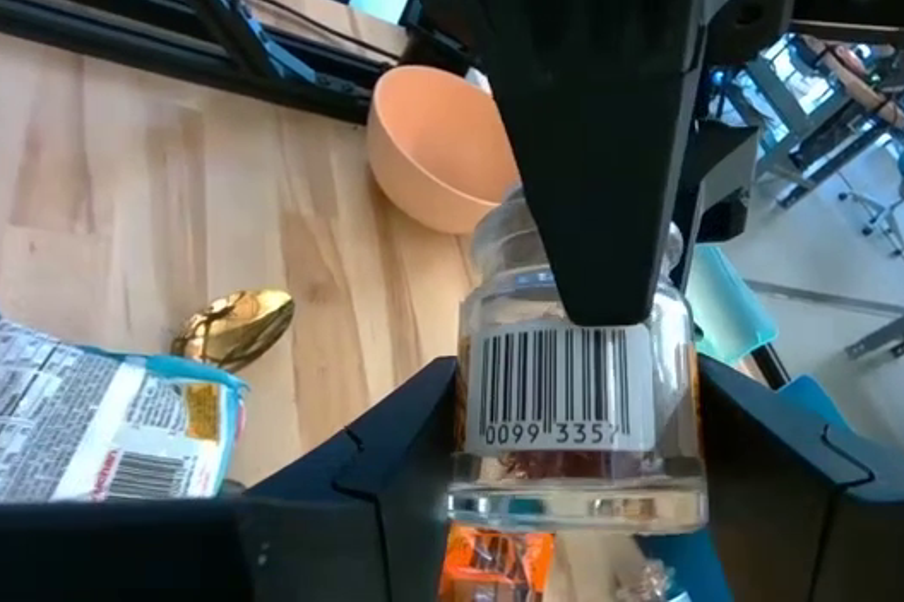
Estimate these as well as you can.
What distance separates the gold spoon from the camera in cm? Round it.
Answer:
29 centimetres.
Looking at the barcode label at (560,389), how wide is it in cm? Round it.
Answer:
2 centimetres.
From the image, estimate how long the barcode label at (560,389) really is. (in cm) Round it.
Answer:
3 centimetres.
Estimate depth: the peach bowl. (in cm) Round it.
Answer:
49 centimetres.
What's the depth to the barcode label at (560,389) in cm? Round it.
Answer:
8 centimetres.
